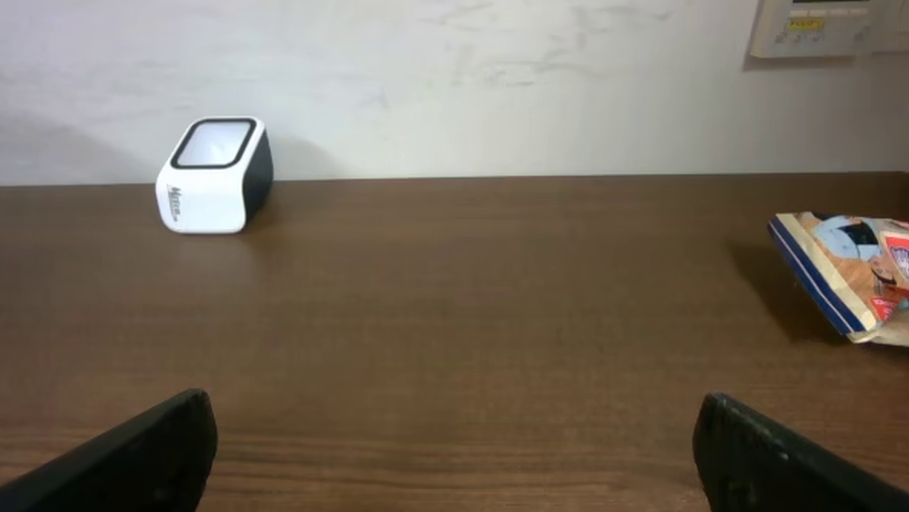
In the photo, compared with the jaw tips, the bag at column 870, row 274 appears higher.
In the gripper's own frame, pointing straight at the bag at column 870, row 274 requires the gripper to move down.
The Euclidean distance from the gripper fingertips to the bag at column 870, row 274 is 38.0 centimeters.
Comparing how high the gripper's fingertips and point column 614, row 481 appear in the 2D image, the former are higher.
